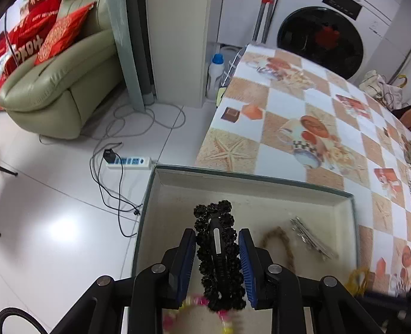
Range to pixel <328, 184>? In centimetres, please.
19.8cm
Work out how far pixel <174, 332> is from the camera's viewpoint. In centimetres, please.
10.9cm
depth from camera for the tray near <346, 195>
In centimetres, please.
15.5cm
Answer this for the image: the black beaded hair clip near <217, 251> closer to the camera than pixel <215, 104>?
Yes
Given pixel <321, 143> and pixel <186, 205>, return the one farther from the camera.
Pixel <321, 143>
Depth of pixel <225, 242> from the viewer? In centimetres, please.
11.3cm
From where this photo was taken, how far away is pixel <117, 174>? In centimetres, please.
79.7cm
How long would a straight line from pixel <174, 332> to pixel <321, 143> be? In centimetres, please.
29.4cm
